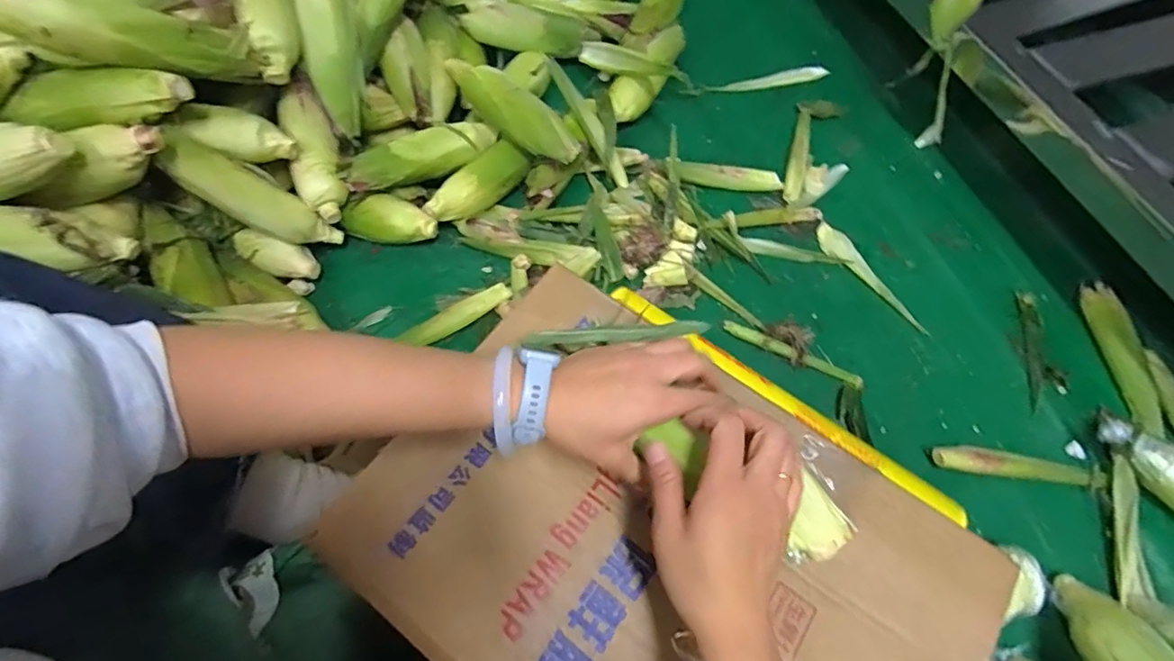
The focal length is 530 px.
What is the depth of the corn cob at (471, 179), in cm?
74.6
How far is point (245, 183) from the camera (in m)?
0.619
